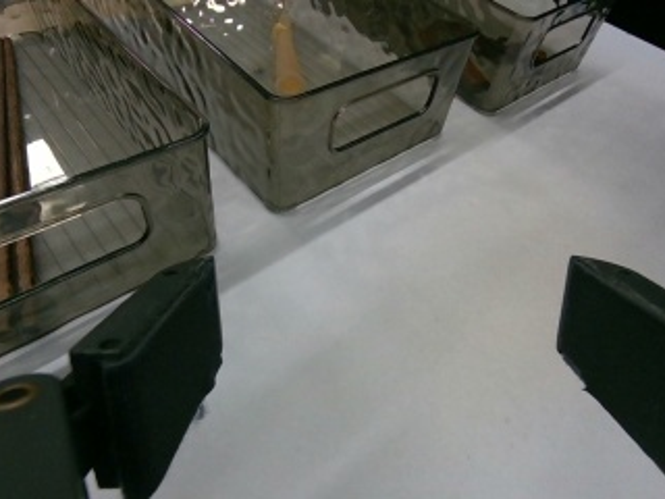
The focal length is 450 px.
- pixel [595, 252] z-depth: 0.267 meters.
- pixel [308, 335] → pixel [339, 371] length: 0.023 meters.
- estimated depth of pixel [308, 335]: 0.214 meters.
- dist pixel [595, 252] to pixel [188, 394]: 0.264 meters.
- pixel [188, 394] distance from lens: 0.081 meters.
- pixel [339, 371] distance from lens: 0.205 meters.
